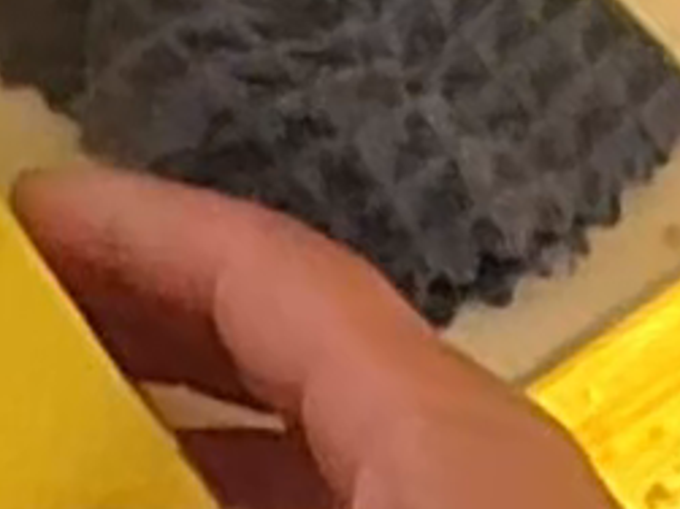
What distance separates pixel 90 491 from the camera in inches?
10.70

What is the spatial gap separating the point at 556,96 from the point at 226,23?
0.212ft

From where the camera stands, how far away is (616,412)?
0.682 meters

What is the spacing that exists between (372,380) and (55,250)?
59mm

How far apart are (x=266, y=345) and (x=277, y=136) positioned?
9.4cm

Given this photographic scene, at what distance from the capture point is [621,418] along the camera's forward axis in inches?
27.05

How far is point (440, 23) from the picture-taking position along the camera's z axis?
387mm

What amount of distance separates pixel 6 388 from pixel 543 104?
0.469ft

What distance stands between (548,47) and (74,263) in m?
0.125

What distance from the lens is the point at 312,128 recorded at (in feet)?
1.189

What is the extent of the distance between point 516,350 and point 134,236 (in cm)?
10.1

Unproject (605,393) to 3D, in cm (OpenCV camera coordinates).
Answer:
(8.8, 4.7, 66.8)

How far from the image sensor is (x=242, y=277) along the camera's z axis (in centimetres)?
28.5

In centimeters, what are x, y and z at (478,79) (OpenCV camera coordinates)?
(2.6, -3.3, 38.1)

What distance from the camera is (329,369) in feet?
0.898

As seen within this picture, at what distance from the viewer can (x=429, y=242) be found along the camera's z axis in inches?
14.31

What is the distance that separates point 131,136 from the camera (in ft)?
1.220

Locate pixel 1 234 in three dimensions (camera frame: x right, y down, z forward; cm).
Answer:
(-4.9, -0.3, 28.8)
